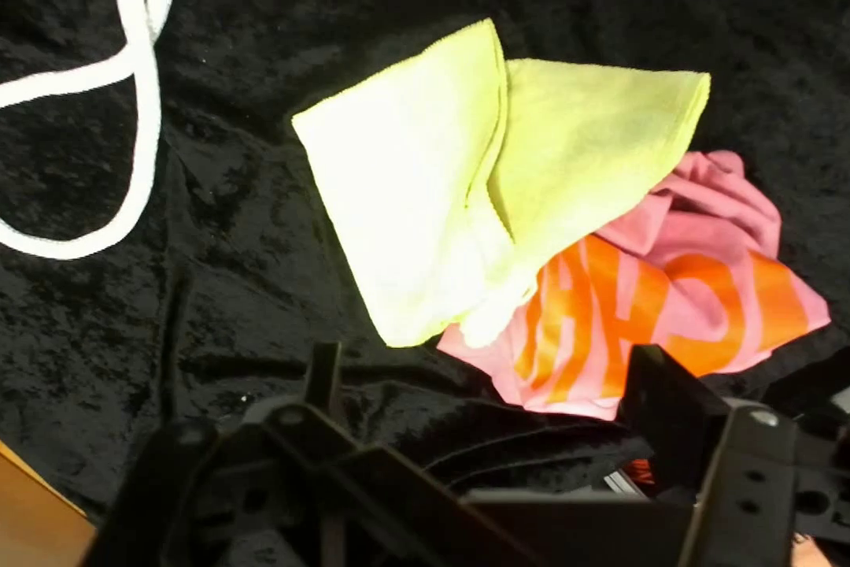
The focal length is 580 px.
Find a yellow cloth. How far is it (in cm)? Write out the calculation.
Pixel: (482, 156)
Endpoints: (346, 252), (694, 72)
Span in the image = √((694 - 346)² + (252 - 72)²) = 392 px
Physical span ≈ 21.1 cm
Distance from the camera = focal length × physical span / span in the image = 580 × 21.1 / 392 = 31.2 cm
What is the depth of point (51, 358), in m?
0.504
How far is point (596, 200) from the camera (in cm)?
26.5
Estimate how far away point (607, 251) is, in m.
0.281
